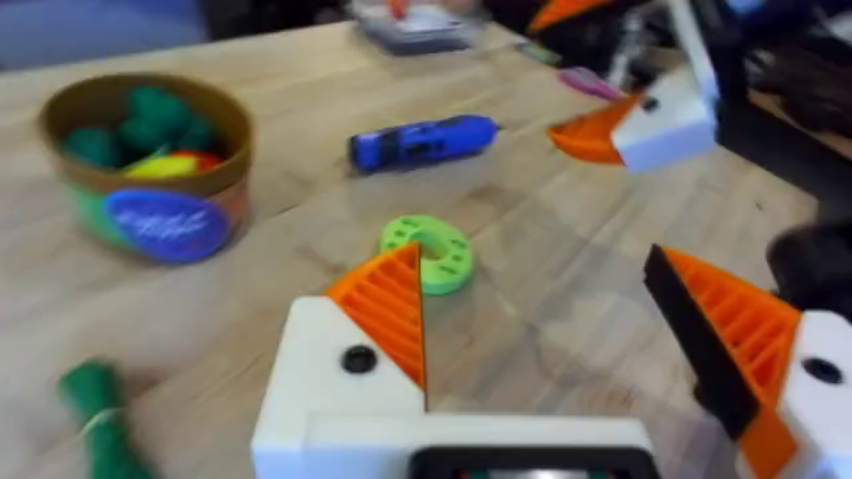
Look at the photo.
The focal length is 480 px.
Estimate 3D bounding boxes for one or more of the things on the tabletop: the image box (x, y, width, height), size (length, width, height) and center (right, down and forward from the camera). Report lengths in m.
- green ring: [379, 216, 95, 79], [0.087, 0.070, 0.023], [0.002, 0.016, 0.453] m

